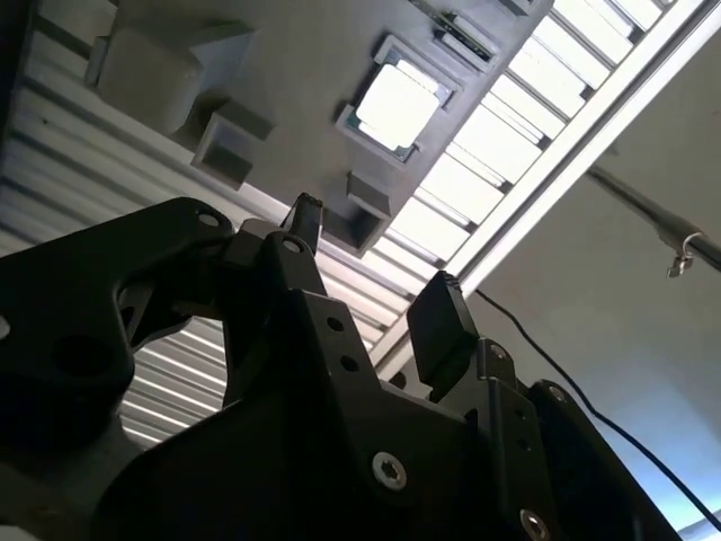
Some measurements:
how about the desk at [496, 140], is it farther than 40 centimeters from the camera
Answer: no
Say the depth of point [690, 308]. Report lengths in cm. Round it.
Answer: Looks like 143 centimeters.
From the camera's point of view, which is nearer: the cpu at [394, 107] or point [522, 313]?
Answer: The cpu at [394, 107] is closer to the camera.
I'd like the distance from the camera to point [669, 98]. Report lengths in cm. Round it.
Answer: Estimated at 109 centimeters.
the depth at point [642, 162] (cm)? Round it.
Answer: Its depth is about 117 centimeters.
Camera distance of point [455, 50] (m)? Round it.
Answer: About 0.25 meters from the camera.
